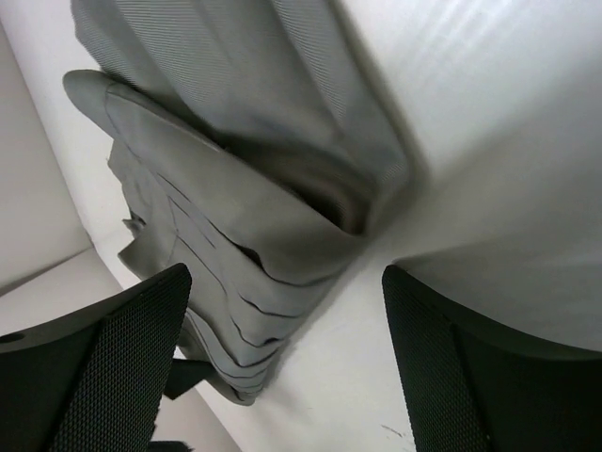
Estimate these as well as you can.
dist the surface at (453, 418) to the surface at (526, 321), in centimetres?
5.0 cm

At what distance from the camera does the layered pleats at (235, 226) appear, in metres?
0.158 m

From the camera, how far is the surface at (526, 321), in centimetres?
11.5 cm

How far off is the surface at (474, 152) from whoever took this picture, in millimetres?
99 mm

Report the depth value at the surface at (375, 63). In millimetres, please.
107 mm

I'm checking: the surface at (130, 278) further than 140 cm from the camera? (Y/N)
N

